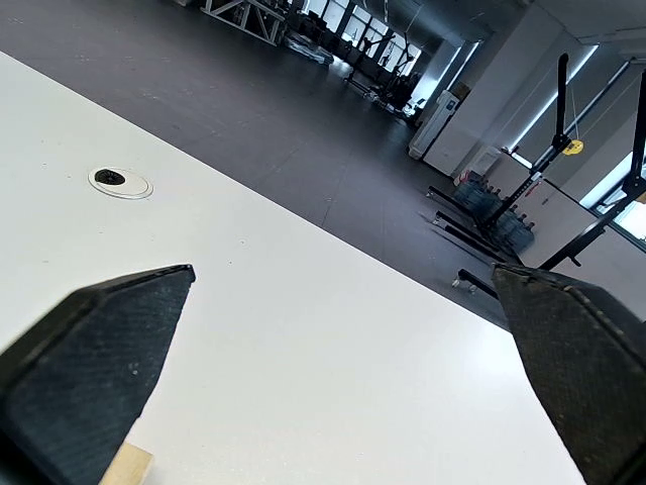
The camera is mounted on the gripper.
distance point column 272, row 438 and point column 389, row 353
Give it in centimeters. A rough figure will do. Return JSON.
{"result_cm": 17}
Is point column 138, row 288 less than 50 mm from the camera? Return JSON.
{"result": false}
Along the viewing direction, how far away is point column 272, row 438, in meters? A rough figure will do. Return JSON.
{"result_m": 0.23}
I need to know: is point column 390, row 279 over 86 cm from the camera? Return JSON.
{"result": false}
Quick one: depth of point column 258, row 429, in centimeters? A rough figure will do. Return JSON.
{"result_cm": 23}
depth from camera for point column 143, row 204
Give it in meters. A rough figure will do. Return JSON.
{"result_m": 0.34}
